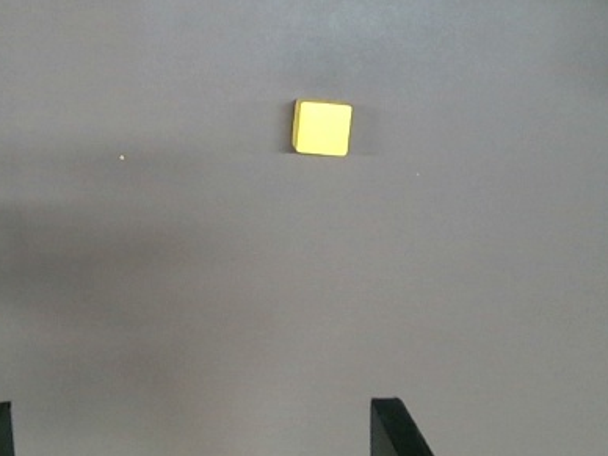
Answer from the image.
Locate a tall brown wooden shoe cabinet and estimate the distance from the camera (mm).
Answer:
No tall brown wooden shoe cabinet in view, so I can't say.
I want to know how far the point at column 369, row 7 is from the camera. Tell me briefly.
Answer:
610 mm or so.
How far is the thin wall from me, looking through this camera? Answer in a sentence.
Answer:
I'd need a view that shows the thin wall, and this one doesn't.
